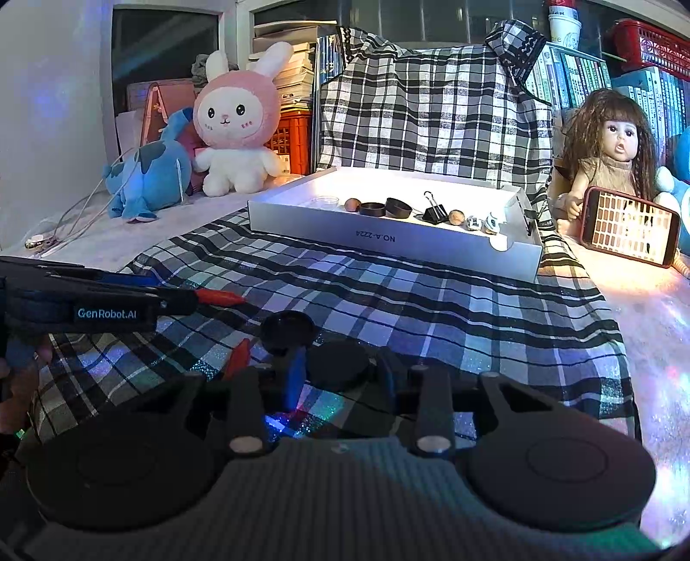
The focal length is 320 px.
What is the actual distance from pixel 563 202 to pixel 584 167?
65 millimetres

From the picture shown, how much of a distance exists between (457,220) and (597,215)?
0.193 m

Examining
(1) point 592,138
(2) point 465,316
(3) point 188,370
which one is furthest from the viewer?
(1) point 592,138

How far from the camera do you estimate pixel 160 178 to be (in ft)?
1.482

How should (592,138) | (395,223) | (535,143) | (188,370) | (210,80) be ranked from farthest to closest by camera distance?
(210,80)
(535,143)
(592,138)
(395,223)
(188,370)

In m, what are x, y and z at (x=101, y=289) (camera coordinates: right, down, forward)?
(-0.117, 0.007, 0.124)

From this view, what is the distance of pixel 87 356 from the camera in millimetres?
168

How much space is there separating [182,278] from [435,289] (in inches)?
8.46

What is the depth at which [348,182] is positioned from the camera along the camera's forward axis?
495 mm

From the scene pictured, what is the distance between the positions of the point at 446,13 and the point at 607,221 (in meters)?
0.684

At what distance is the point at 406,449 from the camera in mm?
55

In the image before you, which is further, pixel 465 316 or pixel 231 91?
pixel 231 91

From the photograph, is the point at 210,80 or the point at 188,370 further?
the point at 210,80

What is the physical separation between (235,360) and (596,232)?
0.417m

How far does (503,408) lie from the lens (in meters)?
0.064

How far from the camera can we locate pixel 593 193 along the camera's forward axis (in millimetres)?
298

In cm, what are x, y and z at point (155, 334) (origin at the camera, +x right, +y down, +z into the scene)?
(-13.0, 4.2, 19.6)

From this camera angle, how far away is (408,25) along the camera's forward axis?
2.160ft

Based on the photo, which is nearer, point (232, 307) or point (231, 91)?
point (232, 307)

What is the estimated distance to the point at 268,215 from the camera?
335 mm

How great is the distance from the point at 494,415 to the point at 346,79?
0.569 meters

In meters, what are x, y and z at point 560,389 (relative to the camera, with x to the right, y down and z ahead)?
(0.122, 0.064, 0.141)

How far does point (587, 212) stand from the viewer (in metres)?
0.308
